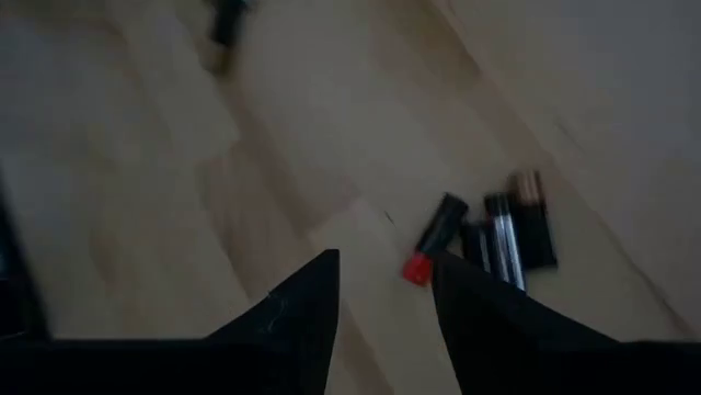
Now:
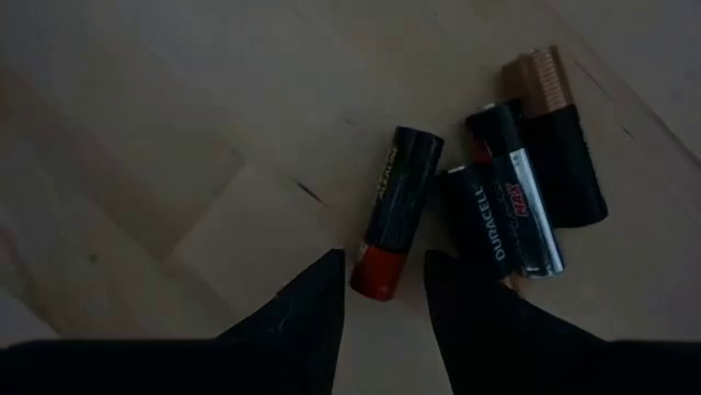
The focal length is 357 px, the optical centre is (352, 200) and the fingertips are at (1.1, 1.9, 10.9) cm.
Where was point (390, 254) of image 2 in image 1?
[427, 260]
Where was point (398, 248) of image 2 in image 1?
[432, 257]
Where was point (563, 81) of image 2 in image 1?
[539, 191]
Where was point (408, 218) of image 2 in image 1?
[440, 242]
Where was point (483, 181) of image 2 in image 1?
[486, 232]
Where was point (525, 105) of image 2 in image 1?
[517, 198]
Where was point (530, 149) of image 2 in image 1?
[515, 222]
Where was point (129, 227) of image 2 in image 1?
[288, 214]
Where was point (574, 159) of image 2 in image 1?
[538, 232]
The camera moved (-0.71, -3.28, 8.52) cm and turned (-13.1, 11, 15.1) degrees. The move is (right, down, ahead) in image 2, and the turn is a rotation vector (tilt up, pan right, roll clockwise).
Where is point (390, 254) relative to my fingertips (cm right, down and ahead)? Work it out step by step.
Same point in image 1: (427, 260)
Lens distortion: small
Corrected for the turn = (427, 260) rotated by (13.1, -11, -15.1) degrees = (360, 166)
Shift in y = 166 - 254 = -88 px
Pixels from centre = 166 - 200 = -34 px
Depth = (focal length * move down - pixels from centre * move ahead) / shift = (357 * (-3.28) - (-34) * 8.52) / (-88) = (-1170.96 - (-289.68)) / (-88) = -881.28 / (-88) = 10.0 cm
Right of the camera = (x - centre x) * depth / focal length = (390 - 352) * 10.0 / 357 = 1.1 cm
Down from the camera = (y - centre y) * depth / focal length = (254 - 200) * 10.0 / 357 = 1.5 cm
Offset = (right, down, depth) - fingertips = (1.1, 1.5, 10.0) - (1.1, 1.9, 10.9) = (0.0, -0.4, -0.9) cm
If I closed now, would that point be between the fingertips? yes
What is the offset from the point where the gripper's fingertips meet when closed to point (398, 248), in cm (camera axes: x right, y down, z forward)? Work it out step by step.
Same point in image 1: (432, 257)
Lens distortion: small
Corrected for the turn = (432, 257) rotated by (13.1, -11, -15.1) degrees = (363, 162)
Shift in y = 162 - 248 = -86 px
Pixels from centre = 162 - 200 = -38 px
Depth = (focal length * move down - pixels from centre * move ahead) / shift = (357 * (-3.28) - (-38) * 8.52) / (-86) = (-1170.96 - (-323.76)) / (-86) = -847.2 / (-86) = 9.9 cm
Right of the camera = (x - centre x) * depth / focal length = (398 - 352) * 9.9 / 357 = 1.3 cm
Down from the camera = (y - centre y) * depth / focal length = (248 - 200) * 9.9 / 357 = 1.3 cm
Offset = (right, down, depth) - fingertips = (1.3, 1.3, 9.9) - (1.1, 1.9, 10.9) = (0.2, -0.6, -1.0) cm
If I closed now, would that point be between the fingertips? yes
